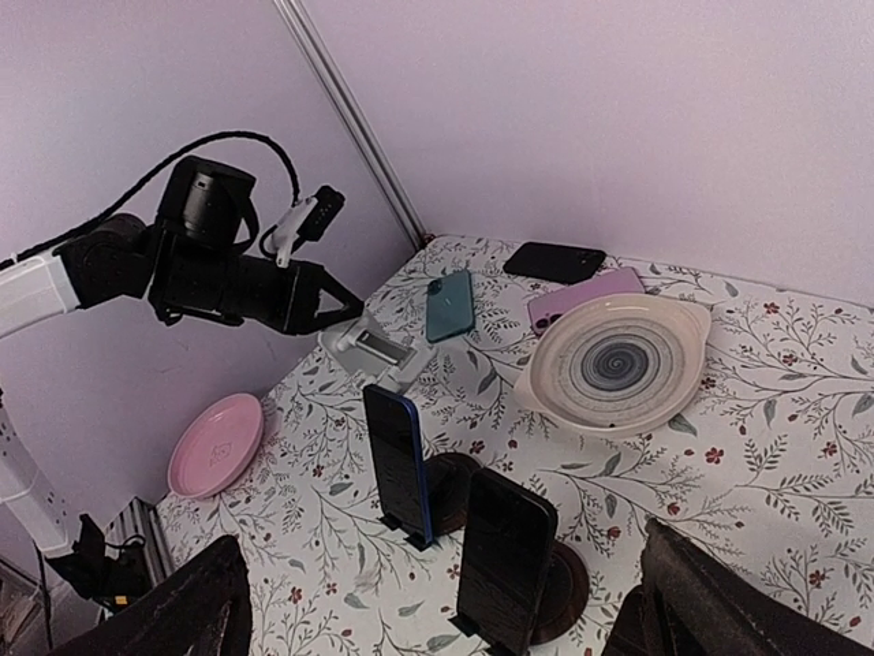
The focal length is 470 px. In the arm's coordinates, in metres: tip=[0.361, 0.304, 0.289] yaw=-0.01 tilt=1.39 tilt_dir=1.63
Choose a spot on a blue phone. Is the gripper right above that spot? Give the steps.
Blue phone: at (392, 416)
Where the gripper would land: below the image
Offset right in the image ≈ -0.108 m
Offset up in the image ≈ 0.212 m
Image right, in the arm's axes = (cos(yaw), sin(yaw)) = (cos(-0.01), sin(-0.01)) = (1.000, -0.010)
Image up, in the arm's axes = (-sin(yaw), cos(yaw)) = (0.010, 1.000)
Move = offset right × image right + offset up × image up = -0.108 × (1.000, -0.010) + 0.212 × (0.010, 1.000) = (-0.106, 0.213) m
New position = tip + move = (0.361, 0.304) + (-0.106, 0.213) = (0.255, 0.517) m
Length of the move = √((-0.106)² + 0.213²) = 0.238 m
Lined up (within 0.02 m)? 0.238 ≥ 0.02, so no
